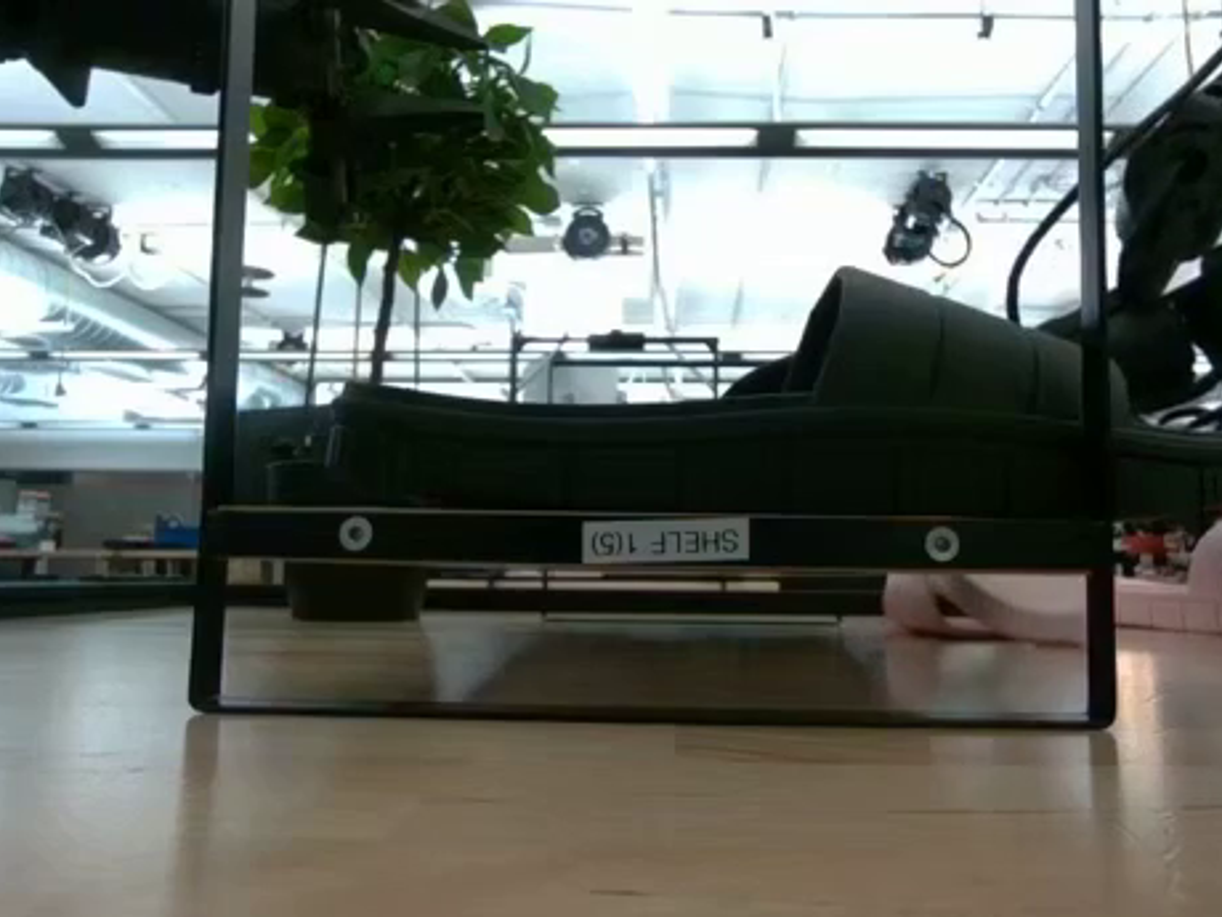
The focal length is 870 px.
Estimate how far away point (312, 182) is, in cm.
48.1
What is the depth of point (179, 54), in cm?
43.7
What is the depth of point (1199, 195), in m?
0.425
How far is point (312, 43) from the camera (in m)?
0.447
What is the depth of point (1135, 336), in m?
0.439
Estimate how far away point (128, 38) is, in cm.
43.0
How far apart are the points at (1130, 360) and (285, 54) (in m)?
0.455
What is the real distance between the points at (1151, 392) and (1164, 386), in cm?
0.7
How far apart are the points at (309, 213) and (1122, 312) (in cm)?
44.7
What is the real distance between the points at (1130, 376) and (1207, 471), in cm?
6.2
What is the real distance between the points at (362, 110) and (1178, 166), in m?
0.426
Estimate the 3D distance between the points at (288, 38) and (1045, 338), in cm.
42.3
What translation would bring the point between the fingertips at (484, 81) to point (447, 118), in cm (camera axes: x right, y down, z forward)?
-2.1, 2.1, 0.0
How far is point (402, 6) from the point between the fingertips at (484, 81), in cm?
5.6
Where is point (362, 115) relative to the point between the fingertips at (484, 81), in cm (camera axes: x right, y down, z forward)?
-6.5, 2.3, -0.9
